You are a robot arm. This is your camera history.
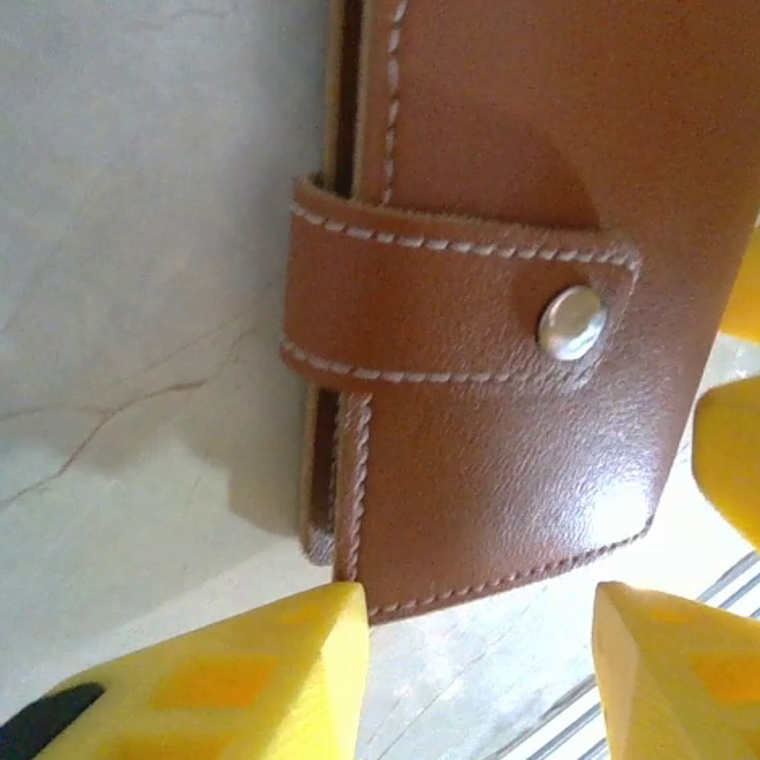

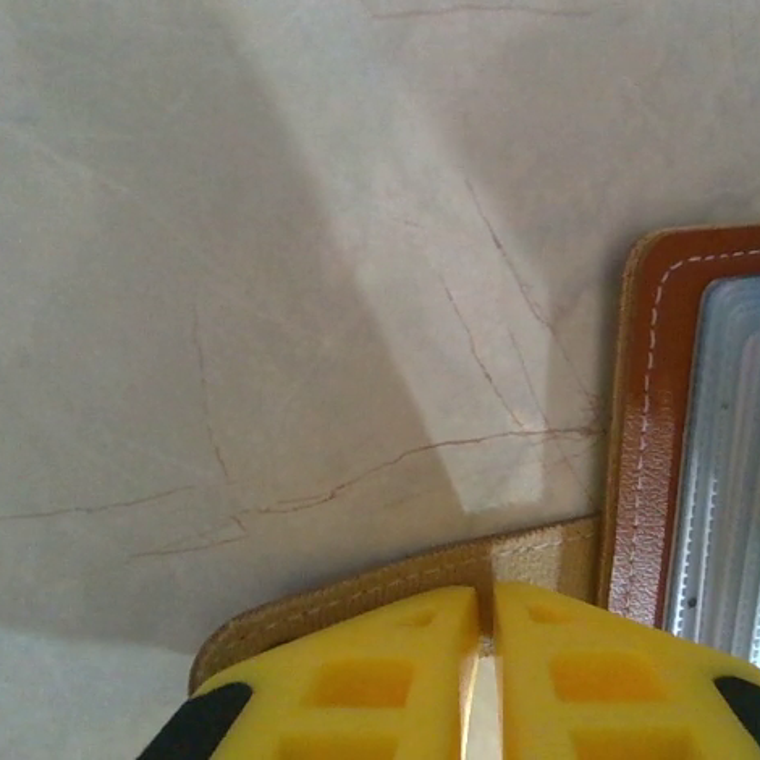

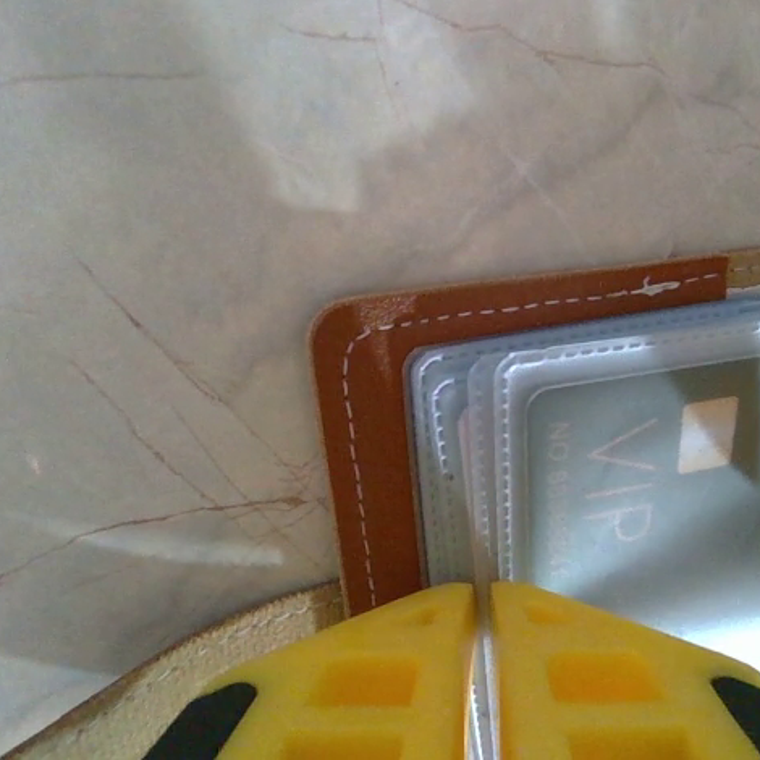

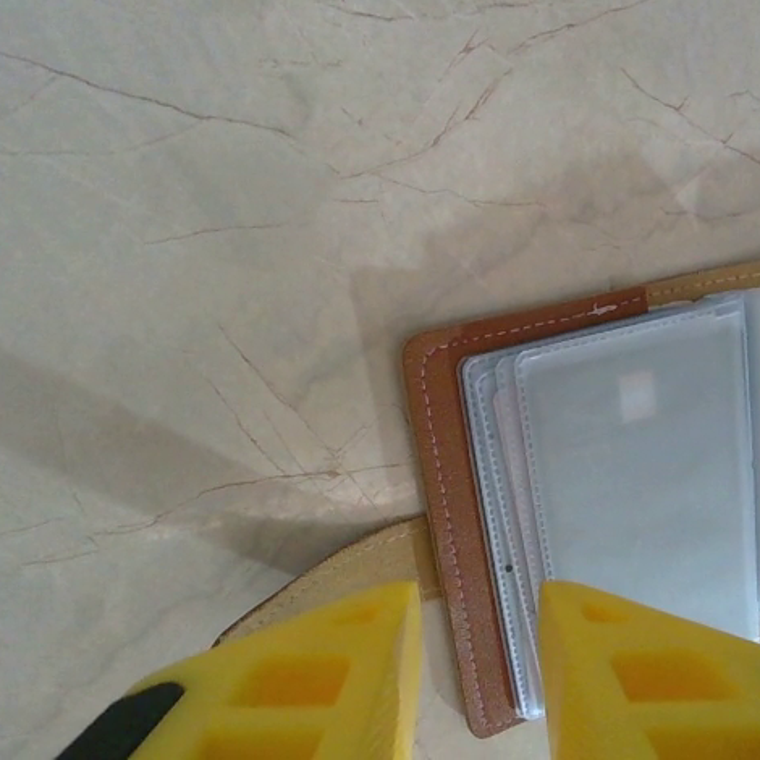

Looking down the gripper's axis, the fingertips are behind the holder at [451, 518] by 43 mm.
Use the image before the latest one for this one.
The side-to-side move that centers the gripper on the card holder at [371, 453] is 14 mm left.
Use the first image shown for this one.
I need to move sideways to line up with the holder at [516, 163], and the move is 4 mm right.
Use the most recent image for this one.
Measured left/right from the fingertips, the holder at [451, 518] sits 6 mm left.
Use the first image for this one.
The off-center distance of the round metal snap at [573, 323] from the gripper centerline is 12 mm right.
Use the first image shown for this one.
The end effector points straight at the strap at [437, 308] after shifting 5 mm left and 47 mm up.
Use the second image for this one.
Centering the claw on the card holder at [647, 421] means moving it 22 mm right and 29 mm up.
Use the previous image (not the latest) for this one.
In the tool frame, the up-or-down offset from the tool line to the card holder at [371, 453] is 28 mm up.
